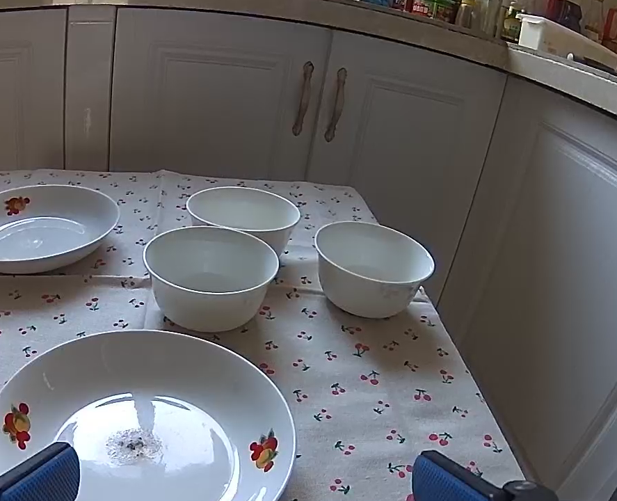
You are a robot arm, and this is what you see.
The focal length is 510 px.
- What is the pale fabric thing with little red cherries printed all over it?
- It is a tablecloth.
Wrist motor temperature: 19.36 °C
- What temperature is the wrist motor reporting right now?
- The wrist motor is reporting 19.36 °C.
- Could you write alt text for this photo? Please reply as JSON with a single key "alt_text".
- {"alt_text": "White bowls and fruit-decorated dishes on a cherry-print tablecloth in front of pale kitchen cabinets"}
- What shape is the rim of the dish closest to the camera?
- Its rim is round.
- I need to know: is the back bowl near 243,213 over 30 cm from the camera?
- Yes
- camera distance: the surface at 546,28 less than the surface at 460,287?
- Yes
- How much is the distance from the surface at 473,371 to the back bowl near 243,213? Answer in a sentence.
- Measured point to point, the surface at 473,371 and the back bowl near 243,213 are 71.8 cm apart.
